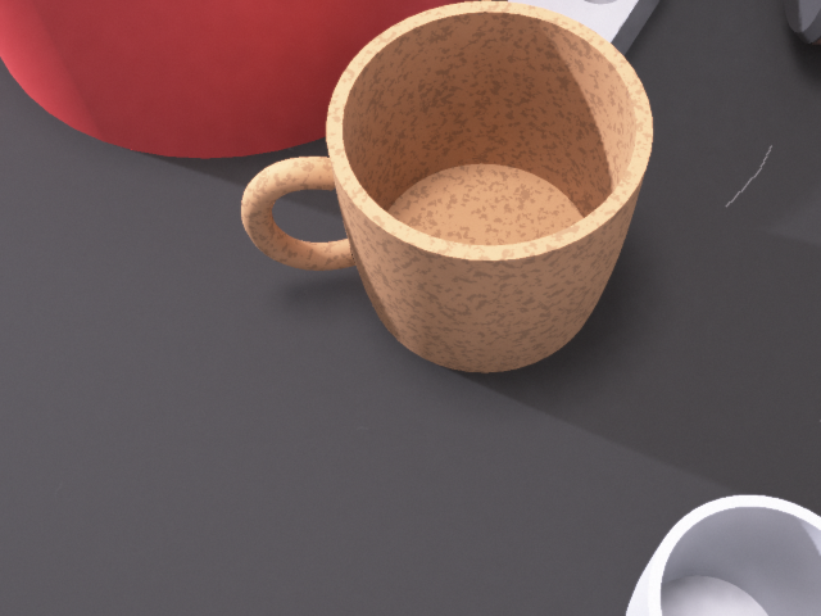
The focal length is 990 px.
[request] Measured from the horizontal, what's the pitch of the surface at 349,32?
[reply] 90°
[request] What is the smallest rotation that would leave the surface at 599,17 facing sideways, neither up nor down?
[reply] 90°
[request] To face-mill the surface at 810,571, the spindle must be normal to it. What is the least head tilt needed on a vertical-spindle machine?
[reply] 89°
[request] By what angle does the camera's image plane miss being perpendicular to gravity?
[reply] 28°
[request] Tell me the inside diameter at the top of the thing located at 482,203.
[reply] 3.4 in
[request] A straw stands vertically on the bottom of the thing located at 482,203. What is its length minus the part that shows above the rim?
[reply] 3.0 in
